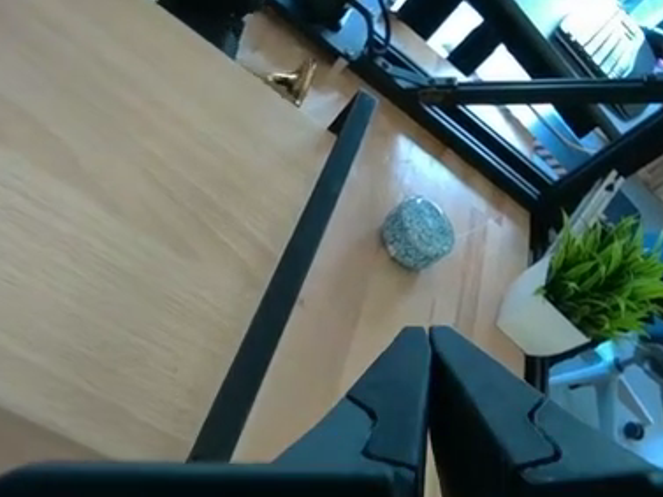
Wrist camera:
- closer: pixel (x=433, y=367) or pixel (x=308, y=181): Pixel (x=433, y=367)
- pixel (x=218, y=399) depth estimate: 166 millimeters
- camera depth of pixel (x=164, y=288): 211 millimeters
